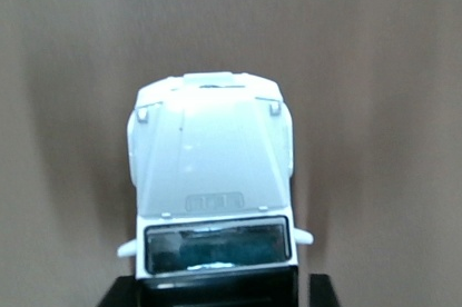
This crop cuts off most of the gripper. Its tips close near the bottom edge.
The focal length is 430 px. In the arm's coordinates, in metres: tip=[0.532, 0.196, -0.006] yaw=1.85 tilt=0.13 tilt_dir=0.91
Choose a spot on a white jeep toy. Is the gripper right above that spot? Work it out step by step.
White jeep toy: at (213, 182)
Where the gripper would land: (224, 294)
Error right in the image ≈ -0.001 m
Error up in the image ≈ 0.053 m
Image right, in the arm's axes = (cos(yaw), sin(yaw)) = (cos(1.85), sin(1.85)) = (-0.276, 0.961)
Image up, in the arm's axes = (-sin(yaw), cos(yaw)) = (-0.961, -0.276)
Move = error right * image right + error up * image up = -0.001 * (-0.276, 0.961) + 0.053 * (-0.961, -0.276) = (-0.051, -0.016) m
Target = tip + move = (0.532, 0.196) + (-0.051, -0.016) = (0.481, 0.180) m
Length of the move = sqrt((-0.051)^2 + (-0.016)^2) = 0.053 m
Lined up (within 0.02 m)? 0.053 >= 0.02, so no
